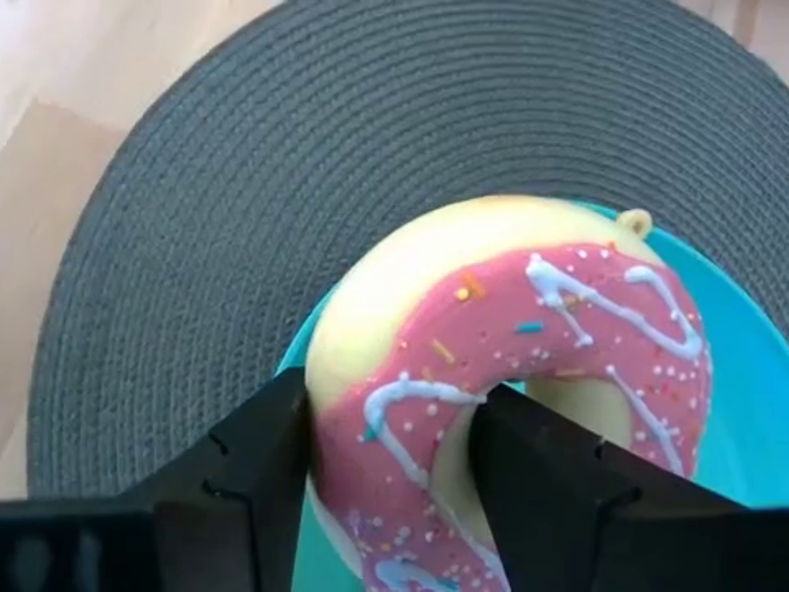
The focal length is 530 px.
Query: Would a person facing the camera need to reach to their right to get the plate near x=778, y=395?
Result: no
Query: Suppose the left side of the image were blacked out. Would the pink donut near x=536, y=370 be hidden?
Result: no
